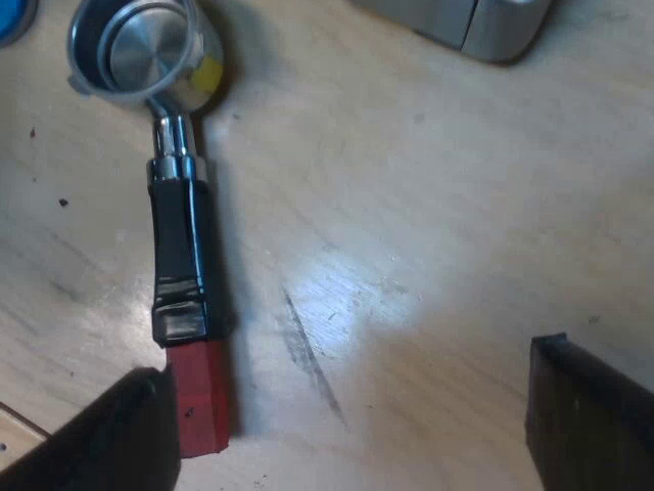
The depth at the spot at pixel (246, 278) is 29 cm.
The camera is separated from the spot at pixel (600, 137) by 27 cm.
The estimated depth of the spot at pixel (588, 319) from the camera is 27 cm.
Relative to the camera, the spot at pixel (405, 105) sits at a depth of 28 cm.
